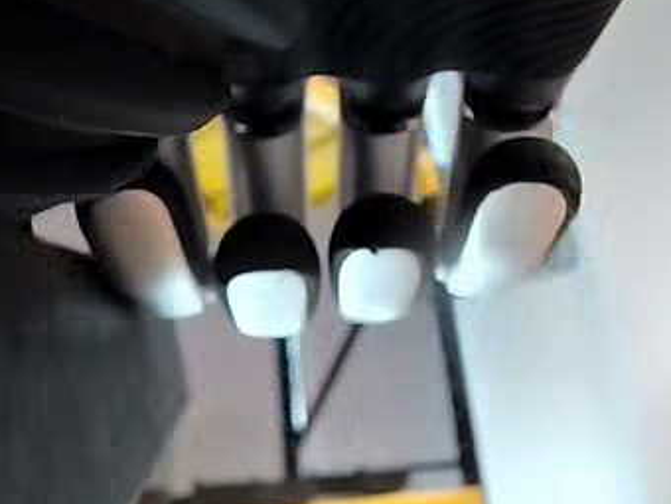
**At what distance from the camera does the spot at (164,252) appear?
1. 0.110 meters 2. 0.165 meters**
1

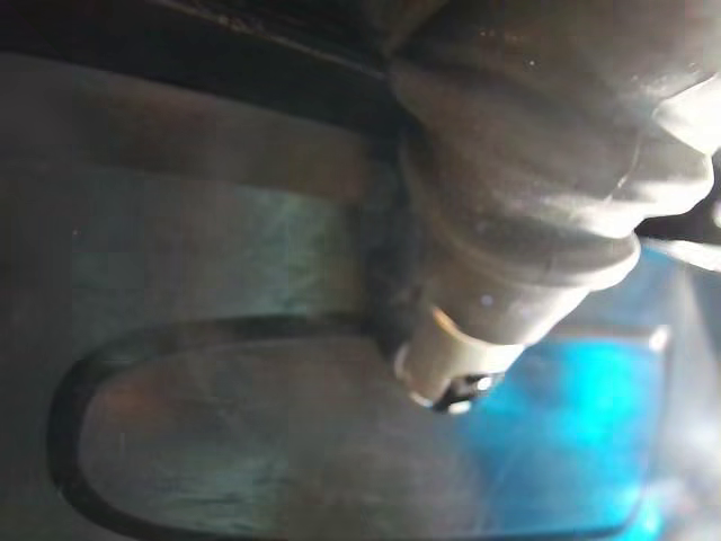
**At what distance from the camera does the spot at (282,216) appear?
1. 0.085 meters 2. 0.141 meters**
1

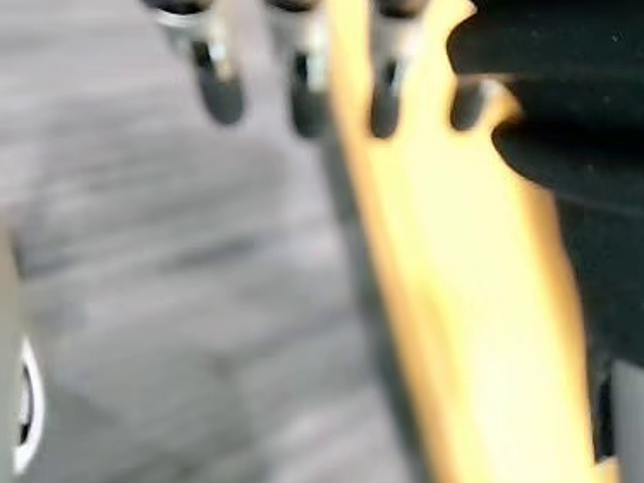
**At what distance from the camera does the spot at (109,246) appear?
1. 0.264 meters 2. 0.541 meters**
2

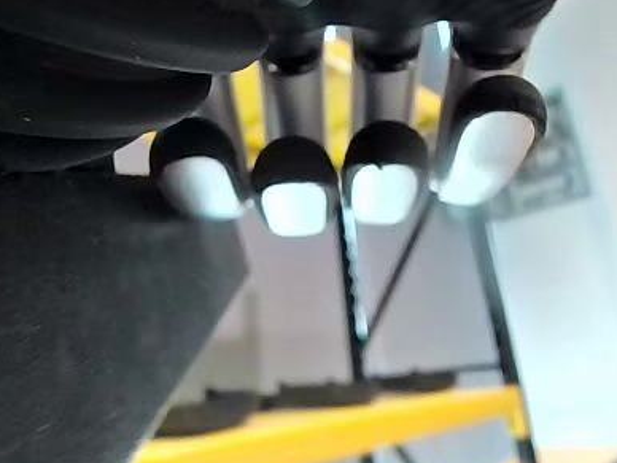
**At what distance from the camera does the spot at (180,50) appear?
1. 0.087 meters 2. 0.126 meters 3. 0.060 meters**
3

